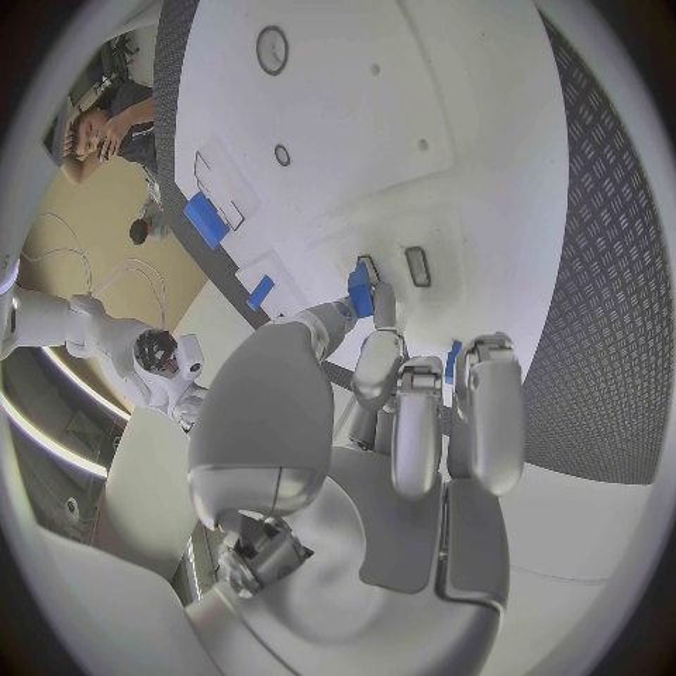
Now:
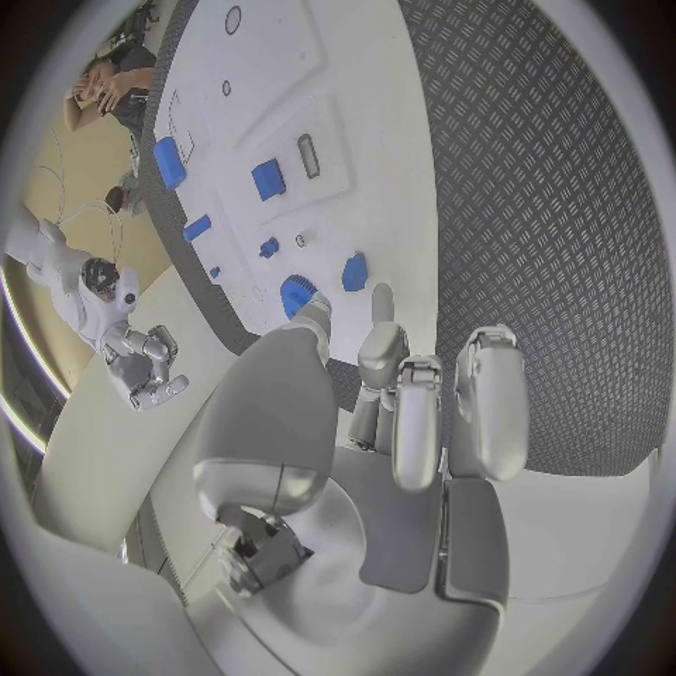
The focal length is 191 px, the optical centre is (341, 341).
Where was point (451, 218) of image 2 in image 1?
[544, 332]
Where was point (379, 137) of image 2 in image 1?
[500, 267]
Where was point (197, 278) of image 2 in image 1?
[250, 305]
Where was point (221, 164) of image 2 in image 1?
[281, 231]
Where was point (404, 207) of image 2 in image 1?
[508, 324]
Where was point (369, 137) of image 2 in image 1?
[490, 263]
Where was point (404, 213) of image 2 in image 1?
[507, 327]
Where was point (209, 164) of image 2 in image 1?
[262, 226]
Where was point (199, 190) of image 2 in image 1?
[250, 245]
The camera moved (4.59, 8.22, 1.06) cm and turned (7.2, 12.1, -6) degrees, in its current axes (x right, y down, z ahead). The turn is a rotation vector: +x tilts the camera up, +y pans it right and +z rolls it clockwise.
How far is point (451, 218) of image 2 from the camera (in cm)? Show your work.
Same point in image 1: (544, 332)
Lens distortion: too large to triangulate
Depth by eye ~ 9.9 cm
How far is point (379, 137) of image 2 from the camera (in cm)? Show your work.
Same point in image 1: (500, 267)
Lens distortion: too large to triangulate
Depth by eye ~ 8.5 cm
